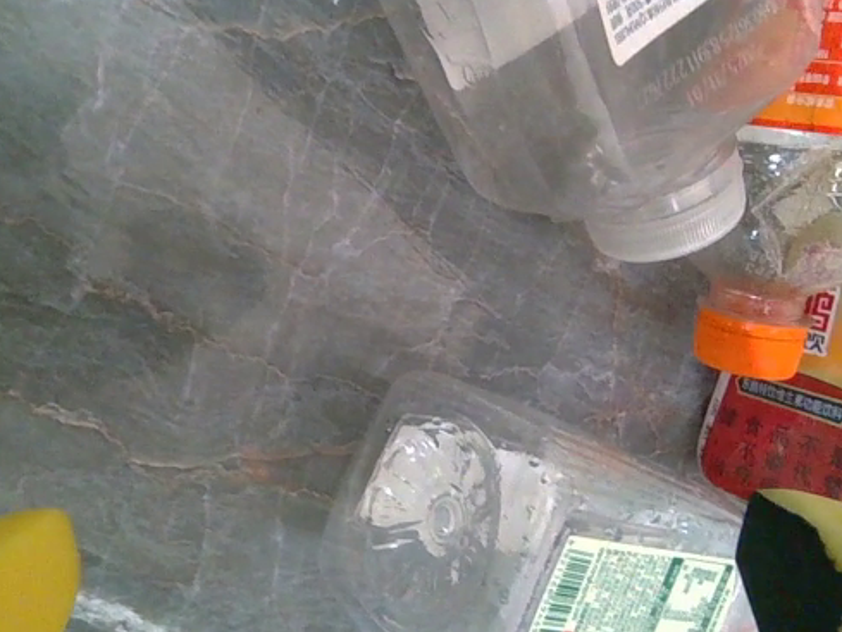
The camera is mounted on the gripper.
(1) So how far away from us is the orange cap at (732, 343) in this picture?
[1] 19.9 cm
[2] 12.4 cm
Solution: 1
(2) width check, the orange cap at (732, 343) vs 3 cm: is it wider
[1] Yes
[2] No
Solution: 2
